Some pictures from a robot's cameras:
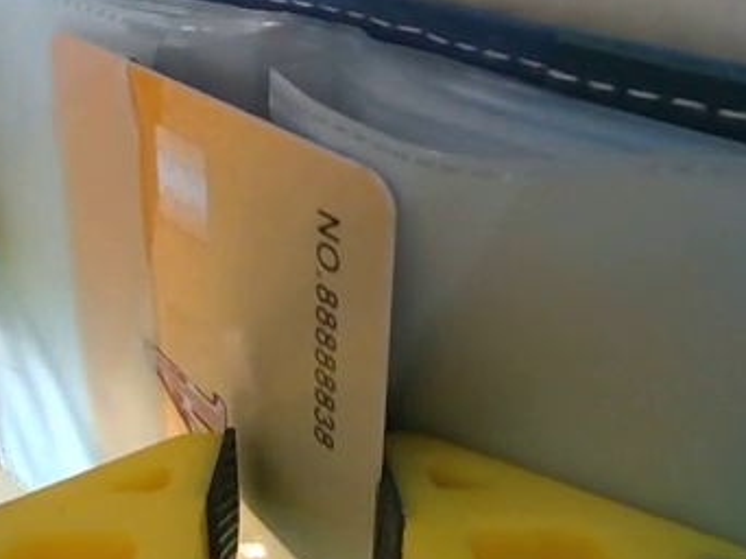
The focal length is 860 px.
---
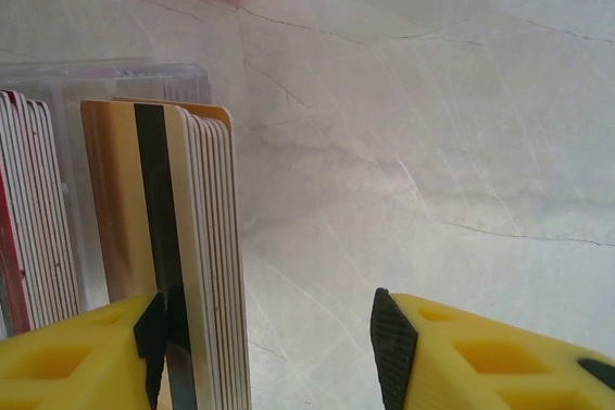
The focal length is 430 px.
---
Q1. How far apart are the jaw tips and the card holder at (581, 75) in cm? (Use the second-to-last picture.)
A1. 5.3 cm

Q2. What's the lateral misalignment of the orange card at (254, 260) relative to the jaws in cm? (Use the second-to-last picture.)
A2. left: 0.5 cm

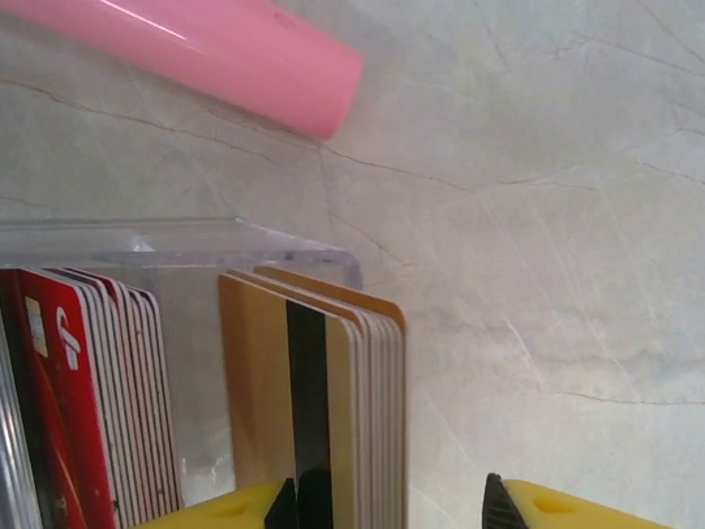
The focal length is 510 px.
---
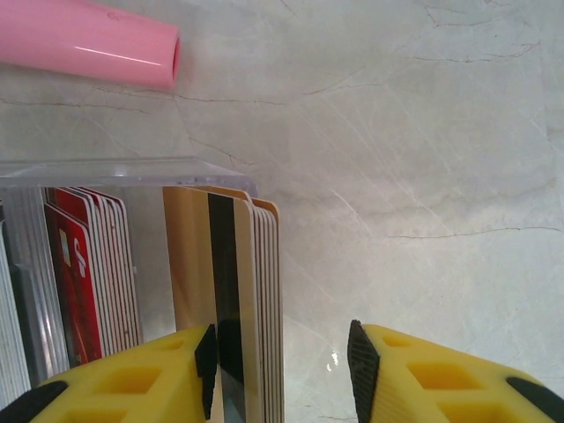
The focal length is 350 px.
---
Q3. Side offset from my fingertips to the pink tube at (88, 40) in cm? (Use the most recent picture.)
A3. left: 6.3 cm

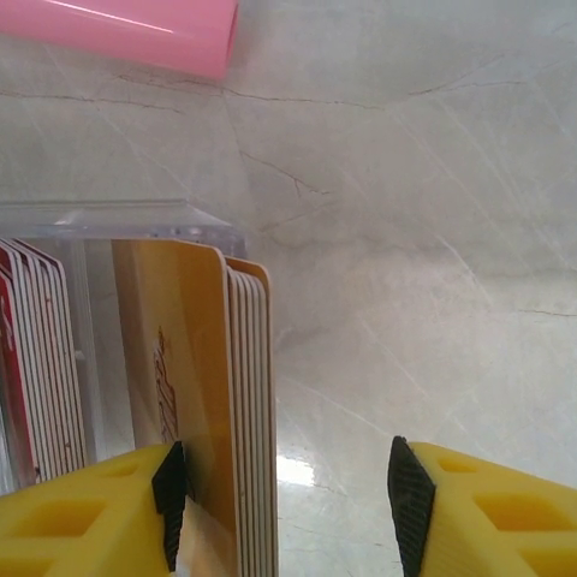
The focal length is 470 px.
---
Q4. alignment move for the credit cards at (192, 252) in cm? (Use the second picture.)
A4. left: 1.5 cm; up: 2.0 cm

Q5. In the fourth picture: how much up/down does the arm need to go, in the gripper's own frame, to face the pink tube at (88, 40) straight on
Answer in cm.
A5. up: 7.4 cm

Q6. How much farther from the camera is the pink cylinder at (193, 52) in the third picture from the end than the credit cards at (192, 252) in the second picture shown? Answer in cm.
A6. 2.6 cm

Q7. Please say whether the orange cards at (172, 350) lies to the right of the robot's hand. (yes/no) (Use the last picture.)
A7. no

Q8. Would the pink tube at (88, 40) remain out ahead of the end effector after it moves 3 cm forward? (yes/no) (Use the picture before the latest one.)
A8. yes

